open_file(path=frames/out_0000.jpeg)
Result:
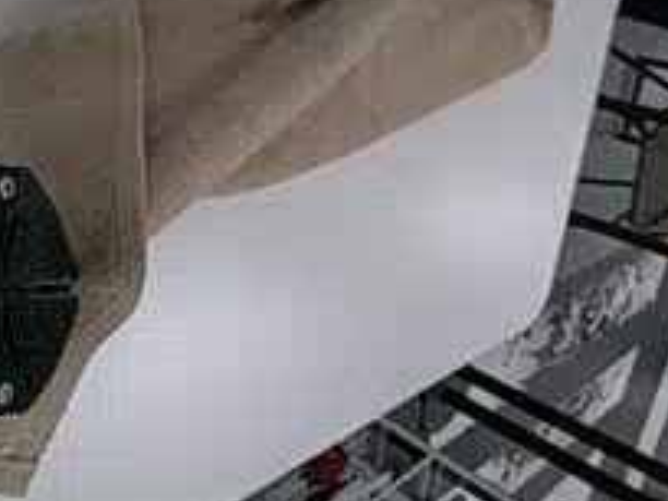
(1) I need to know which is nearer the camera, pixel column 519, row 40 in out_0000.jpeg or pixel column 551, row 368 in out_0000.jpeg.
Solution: Pixel column 519, row 40 in out_0000.jpeg.
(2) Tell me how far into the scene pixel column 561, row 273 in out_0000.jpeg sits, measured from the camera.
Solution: 307.9 cm.
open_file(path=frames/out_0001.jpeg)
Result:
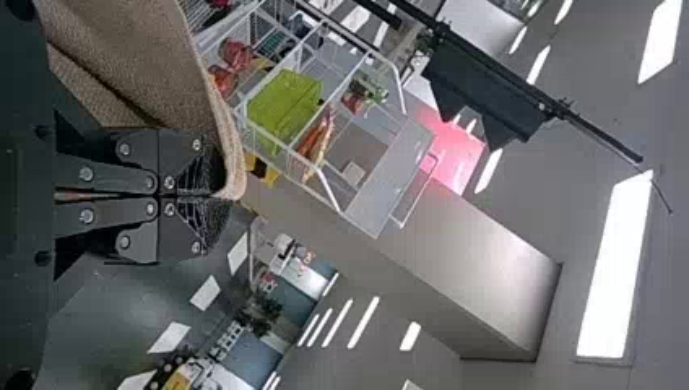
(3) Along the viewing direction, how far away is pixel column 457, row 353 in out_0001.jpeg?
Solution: 275.9 cm.
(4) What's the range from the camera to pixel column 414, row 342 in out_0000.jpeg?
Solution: 68.4 cm.
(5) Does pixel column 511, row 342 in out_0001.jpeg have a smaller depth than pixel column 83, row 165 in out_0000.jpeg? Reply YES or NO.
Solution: NO.
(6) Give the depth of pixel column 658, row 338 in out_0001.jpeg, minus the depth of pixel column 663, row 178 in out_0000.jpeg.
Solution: -76.4 cm.
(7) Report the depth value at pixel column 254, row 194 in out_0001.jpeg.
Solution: 244.2 cm.
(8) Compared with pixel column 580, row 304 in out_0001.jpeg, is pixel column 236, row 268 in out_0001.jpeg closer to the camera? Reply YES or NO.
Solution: NO.
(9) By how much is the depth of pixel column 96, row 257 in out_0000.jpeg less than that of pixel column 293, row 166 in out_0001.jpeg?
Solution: 122.5 cm.
